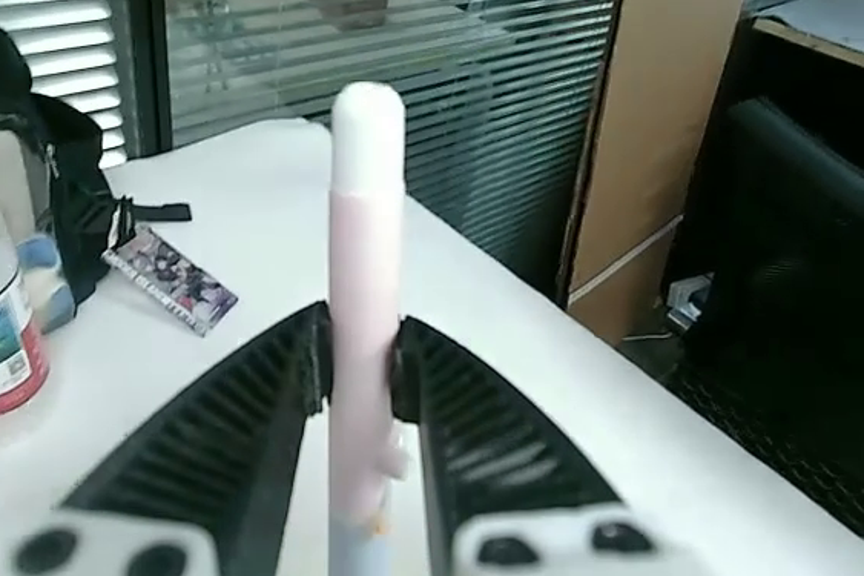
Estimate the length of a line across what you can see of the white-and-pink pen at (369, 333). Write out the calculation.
True span ~ 1.2 cm
Opposite edges: (333, 333), (396, 333)
Span in the image = 396 - 333 = 63 px
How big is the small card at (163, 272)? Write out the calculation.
True span ~ 9.1 cm
Opposite edges: (126, 243), (220, 317)
Span in the image = sqrt((220 - 126)**2 + (317 - 243)**2) = 120 px
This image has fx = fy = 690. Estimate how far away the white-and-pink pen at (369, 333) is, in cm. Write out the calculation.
Distance from the camera = focal length * true span / span in the image = 690 * 1.2 / 63 = 13.1 cm
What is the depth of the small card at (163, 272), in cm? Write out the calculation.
Distance from the camera = focal length * true span / span in the image = 690 * 9.1 / 120 = 52.3 cm
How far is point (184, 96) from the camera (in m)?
0.704
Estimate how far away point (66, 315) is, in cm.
49.6
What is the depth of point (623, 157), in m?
1.110
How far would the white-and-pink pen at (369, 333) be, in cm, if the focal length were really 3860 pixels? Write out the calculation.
Distance from the camera = focal length * true span / span in the image = 3860 * 1.2 / 63 = 73.5 cm
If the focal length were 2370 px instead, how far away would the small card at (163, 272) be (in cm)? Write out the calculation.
Distance from the camera = focal length * true span / span in the image = 2370 * 9.1 / 120 = 179.7 cm
